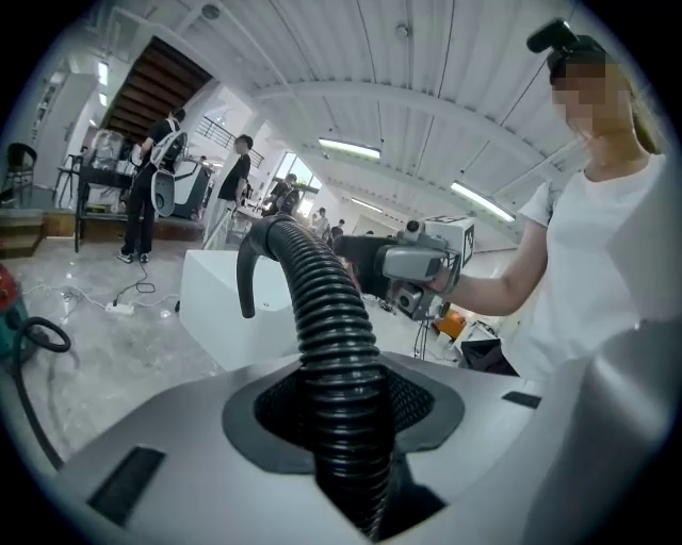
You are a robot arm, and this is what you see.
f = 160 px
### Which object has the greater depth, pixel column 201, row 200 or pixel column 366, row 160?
pixel column 366, row 160

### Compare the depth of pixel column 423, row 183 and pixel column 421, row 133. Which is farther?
pixel column 423, row 183

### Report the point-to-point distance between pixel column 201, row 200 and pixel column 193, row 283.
2.71 m

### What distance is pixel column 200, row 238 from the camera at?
2.43 m

